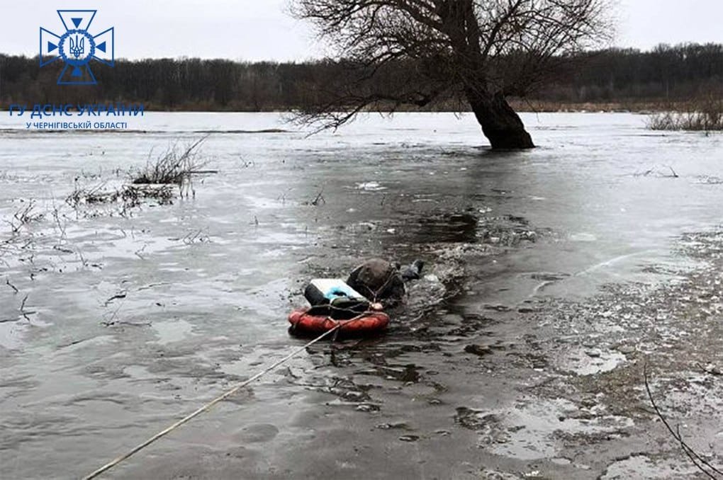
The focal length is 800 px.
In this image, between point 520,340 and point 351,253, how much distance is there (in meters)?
3.67

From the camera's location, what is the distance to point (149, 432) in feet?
14.9

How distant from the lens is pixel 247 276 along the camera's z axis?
27.4 ft

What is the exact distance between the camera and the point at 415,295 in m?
7.56

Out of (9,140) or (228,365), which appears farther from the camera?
(9,140)

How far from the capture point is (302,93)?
26.2 m

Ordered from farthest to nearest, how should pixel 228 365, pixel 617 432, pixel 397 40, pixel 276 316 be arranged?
pixel 397 40 → pixel 276 316 → pixel 228 365 → pixel 617 432

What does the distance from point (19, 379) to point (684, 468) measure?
418 centimetres

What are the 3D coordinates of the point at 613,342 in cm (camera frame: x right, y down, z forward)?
(191, 78, 603)

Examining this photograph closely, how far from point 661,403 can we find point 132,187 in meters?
12.4

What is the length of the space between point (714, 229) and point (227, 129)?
3648 cm

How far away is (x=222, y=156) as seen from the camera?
980 inches

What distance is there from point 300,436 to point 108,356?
2067 mm

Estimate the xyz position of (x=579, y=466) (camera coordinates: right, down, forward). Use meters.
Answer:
(1.11, 1.16, 4.07)

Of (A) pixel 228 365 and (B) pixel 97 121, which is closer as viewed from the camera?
(A) pixel 228 365

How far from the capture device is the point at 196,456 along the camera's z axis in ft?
13.9

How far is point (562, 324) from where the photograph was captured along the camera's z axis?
6.55m

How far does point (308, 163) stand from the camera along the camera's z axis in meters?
22.3

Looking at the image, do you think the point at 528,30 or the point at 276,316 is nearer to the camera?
the point at 276,316

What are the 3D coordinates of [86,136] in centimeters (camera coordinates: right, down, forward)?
(-1273, -477, 3681)

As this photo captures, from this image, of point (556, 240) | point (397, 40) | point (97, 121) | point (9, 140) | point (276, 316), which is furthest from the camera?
point (97, 121)

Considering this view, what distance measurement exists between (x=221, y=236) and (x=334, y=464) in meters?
6.85

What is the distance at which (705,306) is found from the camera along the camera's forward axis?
22.7 ft
